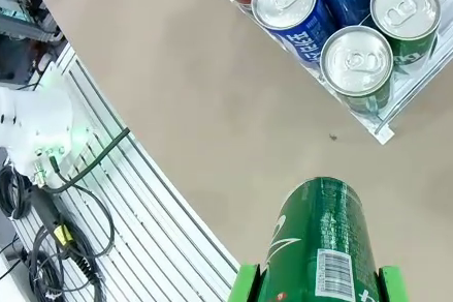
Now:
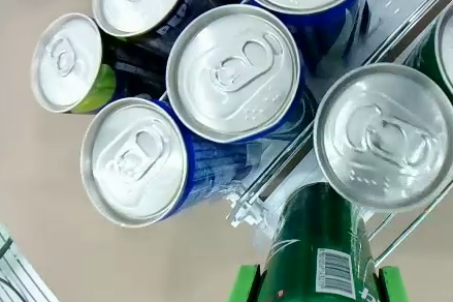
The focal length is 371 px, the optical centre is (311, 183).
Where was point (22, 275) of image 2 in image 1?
[108, 188]
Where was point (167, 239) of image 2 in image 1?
[267, 110]
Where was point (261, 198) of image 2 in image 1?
hidden
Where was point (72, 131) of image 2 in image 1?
[198, 39]
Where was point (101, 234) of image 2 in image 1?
[213, 111]
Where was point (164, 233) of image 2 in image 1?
[265, 106]
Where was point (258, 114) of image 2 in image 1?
out of view
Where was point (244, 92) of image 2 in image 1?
out of view
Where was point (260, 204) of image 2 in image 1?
hidden
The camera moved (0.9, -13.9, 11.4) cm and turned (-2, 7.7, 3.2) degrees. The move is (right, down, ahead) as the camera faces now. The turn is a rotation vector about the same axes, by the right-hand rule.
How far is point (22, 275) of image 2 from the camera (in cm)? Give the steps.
Same point in image 1: (108, 188)
Lens distortion: too large to triangulate
Estimated depth: about 46.7 cm
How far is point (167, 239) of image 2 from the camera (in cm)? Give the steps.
Same point in image 1: (267, 110)
Lens distortion: too large to triangulate
Estimated depth: about 29.0 cm
